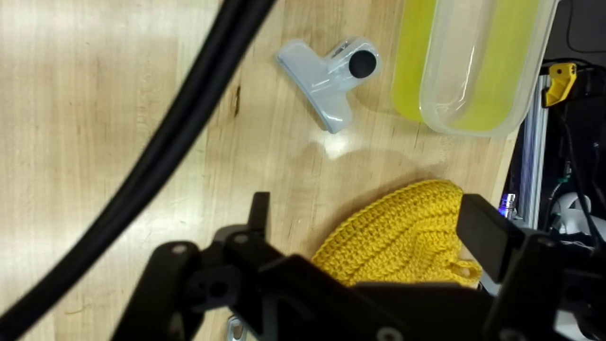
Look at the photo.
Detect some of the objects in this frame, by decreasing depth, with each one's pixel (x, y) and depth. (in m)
yellow plastic container: [470, 67]; 0.359 m
yellow crocheted potholder: [408, 235]; 0.338 m
white plastic bag clip: [325, 82]; 0.283 m

